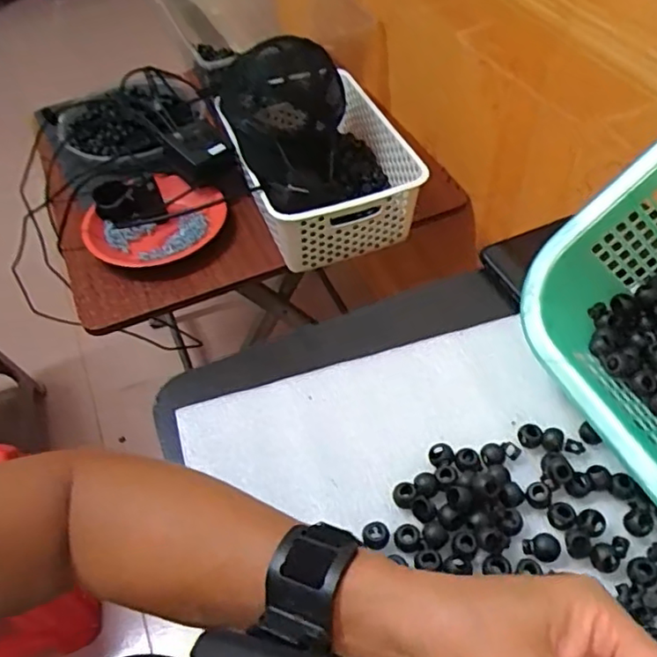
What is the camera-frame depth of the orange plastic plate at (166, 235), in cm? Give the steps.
Edges: (93, 256), (220, 191)
Physical size parallel to the image plane: about 20.5 cm
Size in the image = sqrt((220 - 93)^2 + (256 - 191)^2) = 143 px
Focal length: about 610 px
Depth = focal length * physical size / size in the image = 610 * 20.5 / 143 = 87.4 cm
